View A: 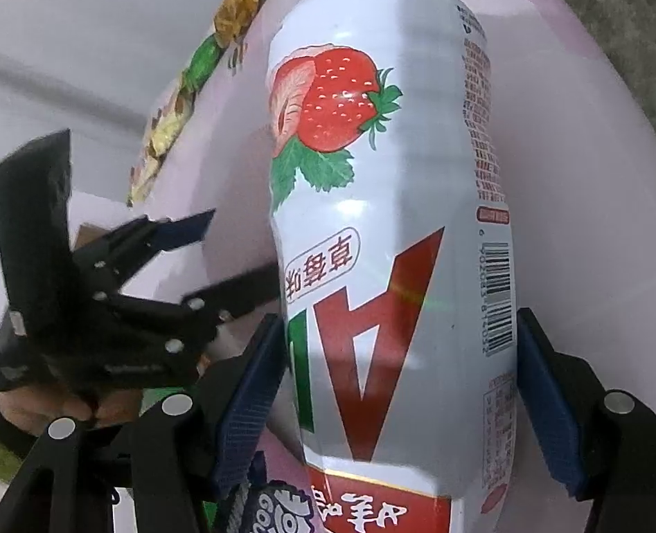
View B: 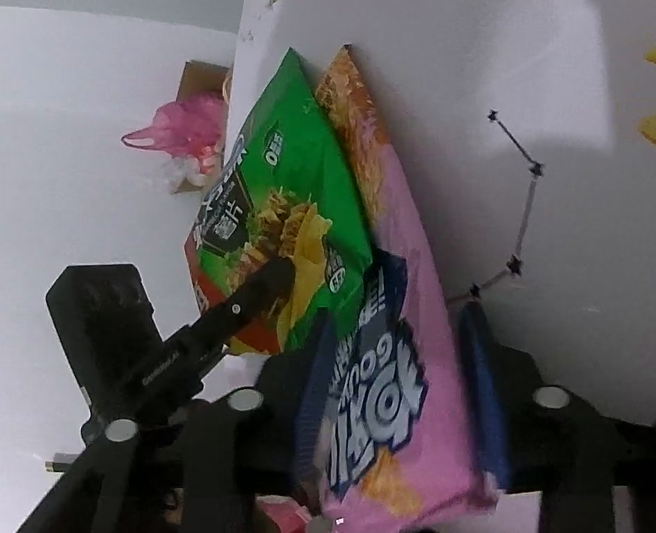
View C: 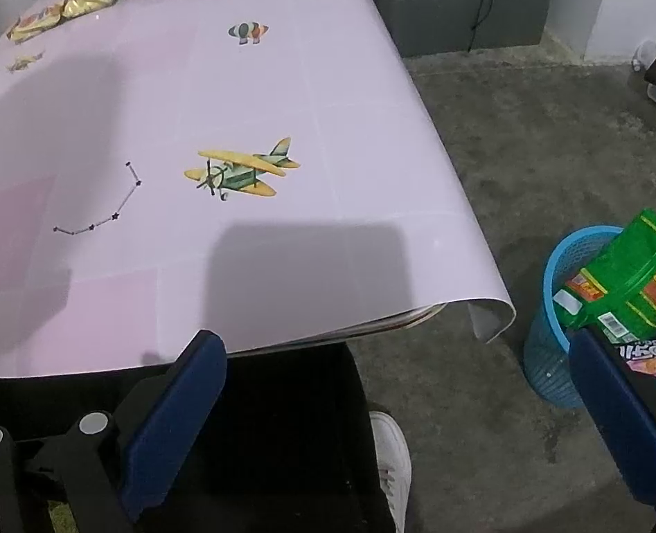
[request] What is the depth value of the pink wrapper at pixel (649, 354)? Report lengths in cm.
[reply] ~38.0 centimeters.
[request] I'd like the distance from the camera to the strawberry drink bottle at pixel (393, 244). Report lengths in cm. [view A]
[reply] ~8.5 centimeters.
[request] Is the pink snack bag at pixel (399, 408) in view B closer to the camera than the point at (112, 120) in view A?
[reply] Yes.
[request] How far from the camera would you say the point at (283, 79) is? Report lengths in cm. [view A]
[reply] ~10.0 centimeters.
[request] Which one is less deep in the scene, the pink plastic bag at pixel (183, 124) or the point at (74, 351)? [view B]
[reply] The point at (74, 351).
